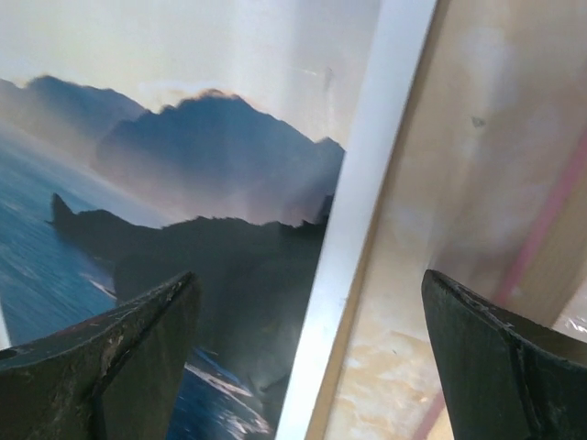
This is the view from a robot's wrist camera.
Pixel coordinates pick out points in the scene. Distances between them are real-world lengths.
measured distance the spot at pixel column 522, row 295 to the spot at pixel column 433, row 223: 4.0cm
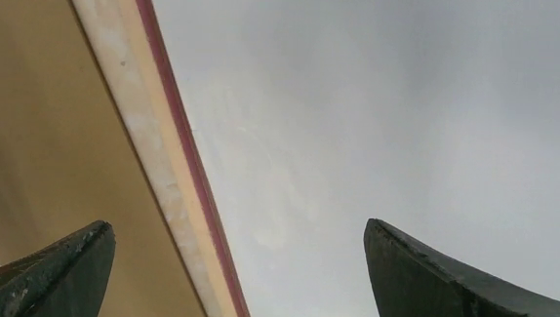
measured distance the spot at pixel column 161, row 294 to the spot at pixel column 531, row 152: 30.3cm
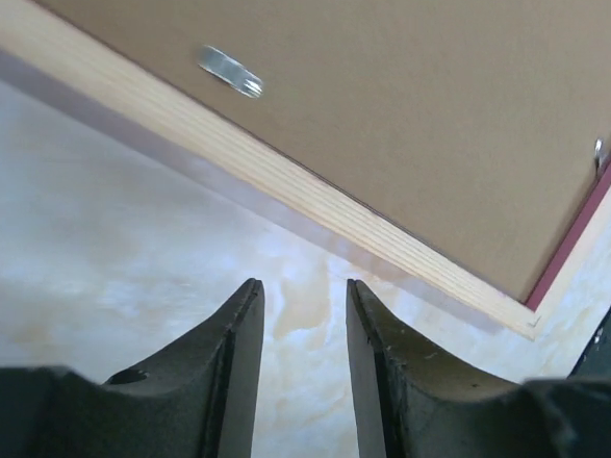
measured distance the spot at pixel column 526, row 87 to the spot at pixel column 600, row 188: 9.2cm
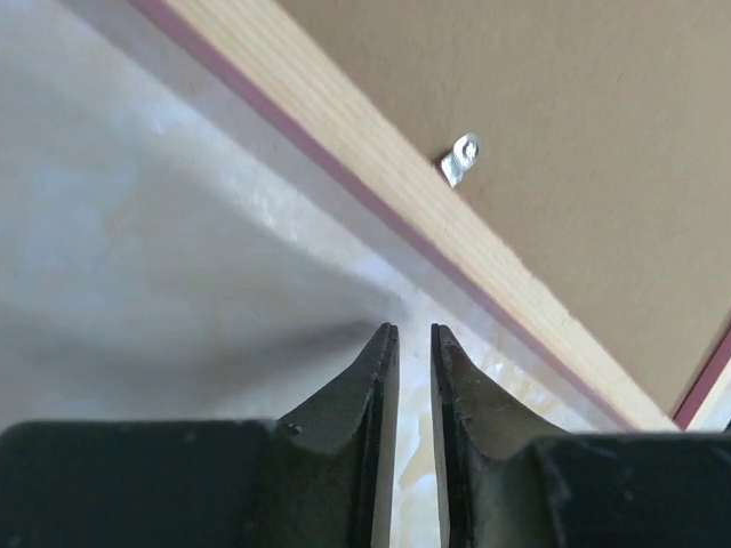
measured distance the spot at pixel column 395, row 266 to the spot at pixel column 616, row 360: 13.3cm
